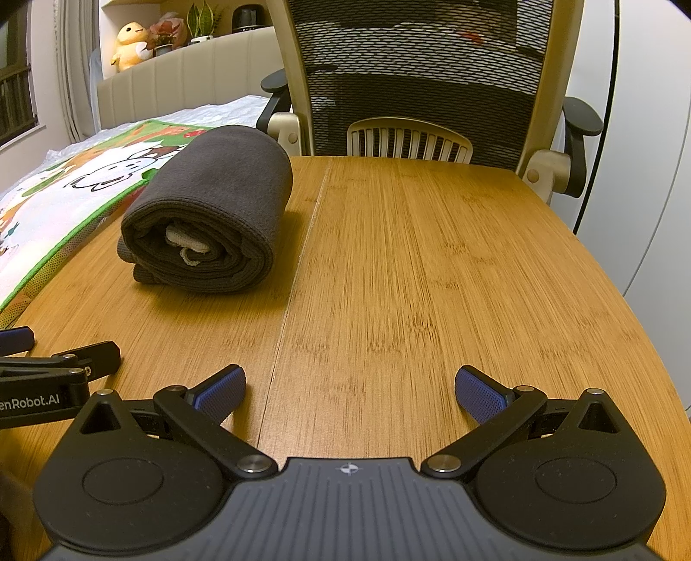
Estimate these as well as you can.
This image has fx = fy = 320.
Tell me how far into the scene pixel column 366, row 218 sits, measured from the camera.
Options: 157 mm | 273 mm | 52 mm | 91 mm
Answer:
273 mm
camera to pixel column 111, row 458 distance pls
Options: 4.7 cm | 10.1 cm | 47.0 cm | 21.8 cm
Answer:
4.7 cm
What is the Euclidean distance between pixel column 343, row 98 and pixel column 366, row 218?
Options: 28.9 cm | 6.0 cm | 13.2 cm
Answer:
28.9 cm
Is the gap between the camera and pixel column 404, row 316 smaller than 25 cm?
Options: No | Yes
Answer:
Yes
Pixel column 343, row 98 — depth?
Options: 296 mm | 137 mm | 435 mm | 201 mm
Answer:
435 mm
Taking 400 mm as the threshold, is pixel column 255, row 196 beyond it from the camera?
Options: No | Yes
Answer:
No
